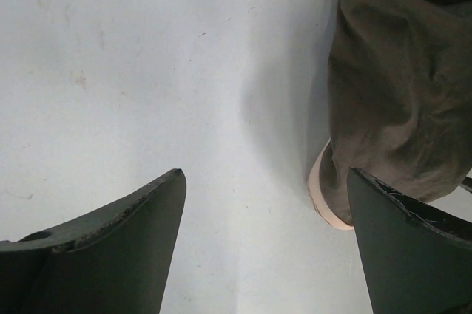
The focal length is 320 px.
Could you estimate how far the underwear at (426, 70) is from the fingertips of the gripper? 5.2 in
